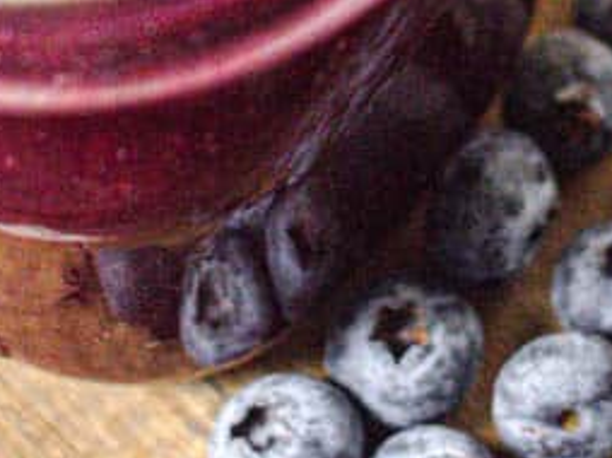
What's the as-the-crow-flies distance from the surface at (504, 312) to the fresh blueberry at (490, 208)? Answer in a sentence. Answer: The estimated distance from the fresh blueberry at (490, 208) to the surface at (504, 312) is 1.2 centimetres.
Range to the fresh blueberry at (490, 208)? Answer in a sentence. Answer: From the viewpoint of this photo, the fresh blueberry at (490, 208) is 34.5 centimetres away.
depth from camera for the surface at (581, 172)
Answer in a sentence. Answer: Seen from the camera, the surface at (581, 172) lies at a depth of 35.9 centimetres.
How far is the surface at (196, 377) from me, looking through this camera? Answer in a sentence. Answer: The surface at (196, 377) lies at roughly 35.0 centimetres from the camera.
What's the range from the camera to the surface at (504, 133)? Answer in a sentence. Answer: The camera is separated from the surface at (504, 133) by 35.1 centimetres.
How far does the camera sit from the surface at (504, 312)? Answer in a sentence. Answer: The camera sees the surface at (504, 312) at a depth of 35.2 centimetres.
